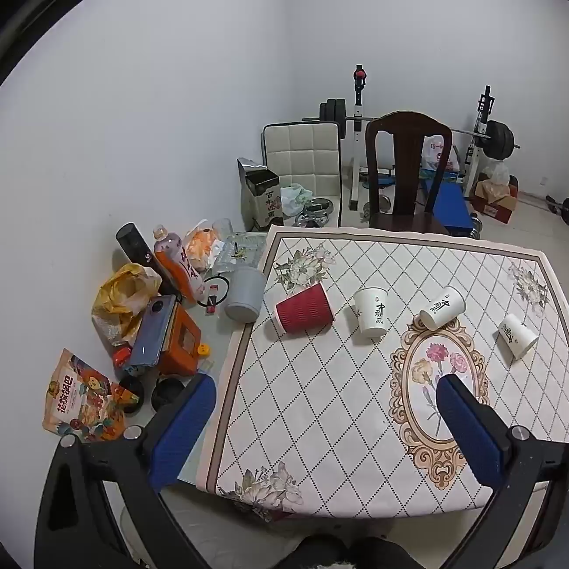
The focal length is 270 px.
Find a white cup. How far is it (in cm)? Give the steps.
Position in the image: (371, 312)
Endpoints: (370, 287), (370, 338)
Apparent span = 338 - 287 = 51 px
Physical span ≈ 10.3 cm
Depth = focal length · physical span / apparent span = 270 · 10.3 / 51 = 54.5 cm
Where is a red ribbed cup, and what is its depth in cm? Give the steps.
Position in the image: (304, 308)
Endpoints: (280, 322), (328, 302)
Apparent span = √((328 - 280)² + (322 - 302)²) = 52 px
Physical span ≈ 10.2 cm
Depth = focal length · physical span / apparent span = 270 · 10.2 / 52 = 53.0 cm
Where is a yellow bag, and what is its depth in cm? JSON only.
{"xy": [123, 293], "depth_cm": 44.3}
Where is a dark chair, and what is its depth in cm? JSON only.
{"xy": [405, 171], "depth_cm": 115.4}
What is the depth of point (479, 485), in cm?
34.4
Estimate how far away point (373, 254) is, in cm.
69.7
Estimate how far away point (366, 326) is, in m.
0.520
